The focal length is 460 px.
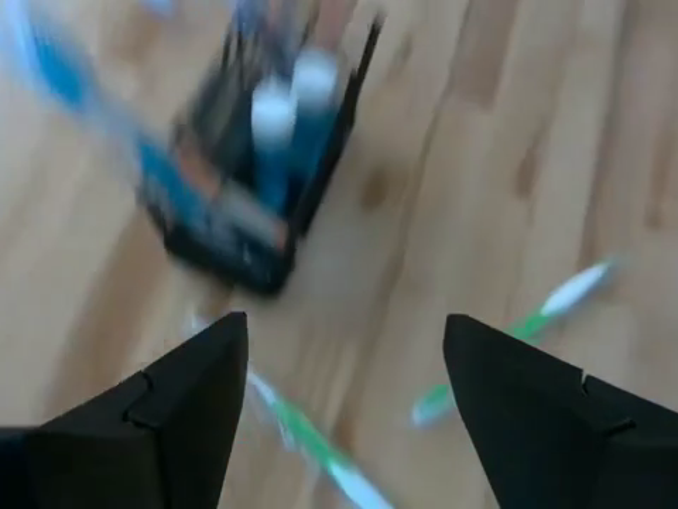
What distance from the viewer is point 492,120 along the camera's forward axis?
1.230 feet

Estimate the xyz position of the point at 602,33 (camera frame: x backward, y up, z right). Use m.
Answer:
(-0.424, 0.196, 0.232)

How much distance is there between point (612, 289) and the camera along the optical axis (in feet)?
1.13

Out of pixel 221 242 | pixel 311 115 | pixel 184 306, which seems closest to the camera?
pixel 311 115

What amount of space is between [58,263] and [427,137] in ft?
0.91

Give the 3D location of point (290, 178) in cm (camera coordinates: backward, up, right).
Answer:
(-25.5, 4.2, -2.8)

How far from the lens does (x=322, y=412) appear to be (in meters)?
0.28

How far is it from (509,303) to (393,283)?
0.08 meters

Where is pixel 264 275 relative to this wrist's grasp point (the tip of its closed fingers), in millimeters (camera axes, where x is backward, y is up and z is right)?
(-168, 8, -47)

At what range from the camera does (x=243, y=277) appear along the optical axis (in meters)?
0.29

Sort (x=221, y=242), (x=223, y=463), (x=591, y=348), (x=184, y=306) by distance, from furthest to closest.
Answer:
(x=591, y=348) > (x=184, y=306) > (x=221, y=242) > (x=223, y=463)

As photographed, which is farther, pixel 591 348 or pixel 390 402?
pixel 591 348

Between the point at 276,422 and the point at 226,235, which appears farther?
the point at 276,422

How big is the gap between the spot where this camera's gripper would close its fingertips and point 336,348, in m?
0.19

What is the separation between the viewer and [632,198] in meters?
0.38

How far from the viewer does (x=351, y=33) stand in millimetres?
377

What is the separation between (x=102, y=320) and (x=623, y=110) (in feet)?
1.43

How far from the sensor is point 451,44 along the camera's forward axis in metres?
0.39

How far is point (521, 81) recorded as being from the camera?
392 mm

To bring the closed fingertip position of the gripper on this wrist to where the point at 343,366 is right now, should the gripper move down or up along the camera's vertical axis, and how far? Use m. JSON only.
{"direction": "down", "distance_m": 0.052}

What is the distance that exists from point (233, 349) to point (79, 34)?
0.36 meters

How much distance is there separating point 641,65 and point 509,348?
17.59 inches

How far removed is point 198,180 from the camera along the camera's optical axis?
0.711ft

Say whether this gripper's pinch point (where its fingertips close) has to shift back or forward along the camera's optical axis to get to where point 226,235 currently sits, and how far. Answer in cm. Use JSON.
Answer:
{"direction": "forward", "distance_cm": 14.0}

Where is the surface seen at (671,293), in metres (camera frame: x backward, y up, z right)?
(-0.354, -0.029, 0.244)

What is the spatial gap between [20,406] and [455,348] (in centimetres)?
27.3

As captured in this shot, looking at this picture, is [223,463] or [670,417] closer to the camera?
[670,417]
